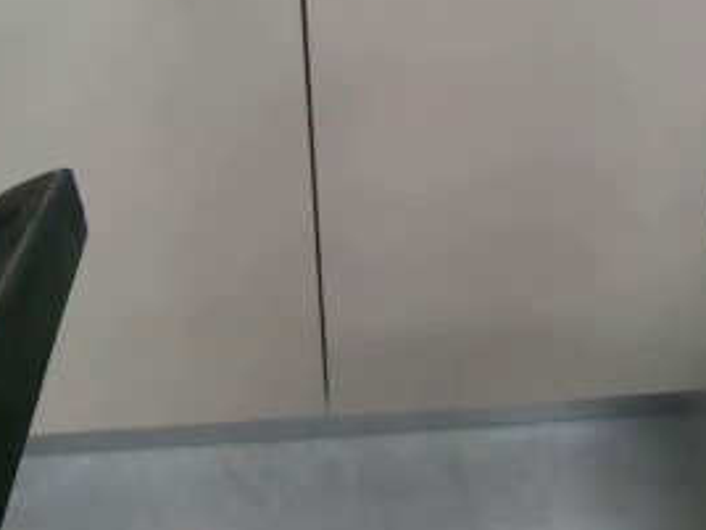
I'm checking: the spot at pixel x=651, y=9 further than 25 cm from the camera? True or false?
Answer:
true
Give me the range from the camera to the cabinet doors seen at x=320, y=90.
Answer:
47.5 cm
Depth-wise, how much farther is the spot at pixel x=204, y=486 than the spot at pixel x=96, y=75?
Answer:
30.5 cm
